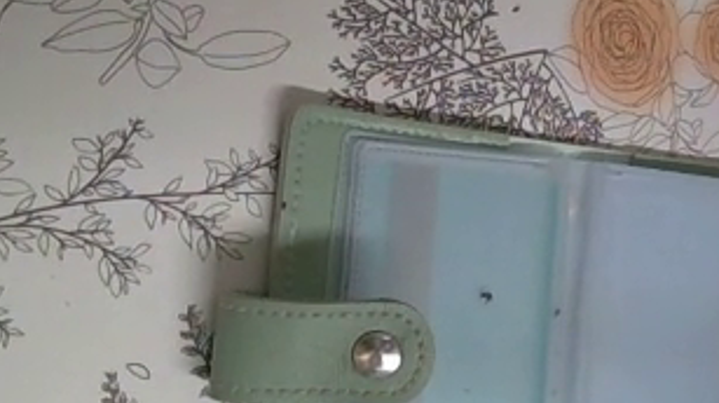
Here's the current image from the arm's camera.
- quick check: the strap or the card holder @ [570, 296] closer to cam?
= strap
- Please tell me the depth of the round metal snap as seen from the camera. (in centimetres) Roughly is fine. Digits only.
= 19
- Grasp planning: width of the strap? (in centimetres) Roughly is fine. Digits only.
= 2
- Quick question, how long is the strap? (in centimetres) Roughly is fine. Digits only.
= 4
